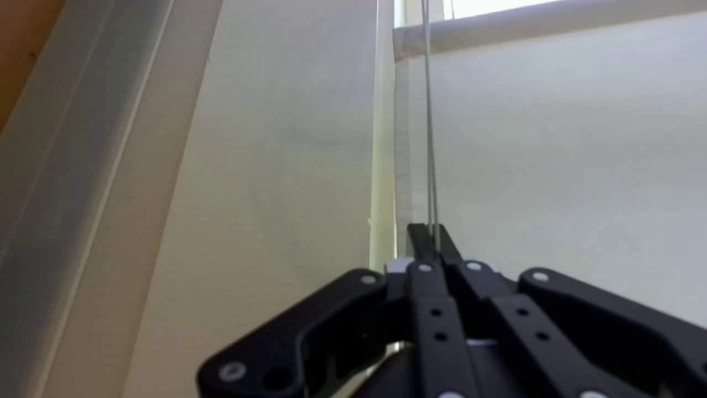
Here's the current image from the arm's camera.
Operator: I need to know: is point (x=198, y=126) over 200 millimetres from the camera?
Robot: yep
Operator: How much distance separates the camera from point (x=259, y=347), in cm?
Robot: About 9.3 centimetres from the camera.
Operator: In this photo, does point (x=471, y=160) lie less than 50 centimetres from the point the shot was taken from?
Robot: yep
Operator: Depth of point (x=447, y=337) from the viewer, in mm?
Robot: About 89 millimetres.
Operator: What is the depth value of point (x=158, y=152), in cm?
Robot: Somewhere near 31.3 centimetres.
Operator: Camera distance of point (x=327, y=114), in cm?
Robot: The camera is 27.5 centimetres from point (x=327, y=114).
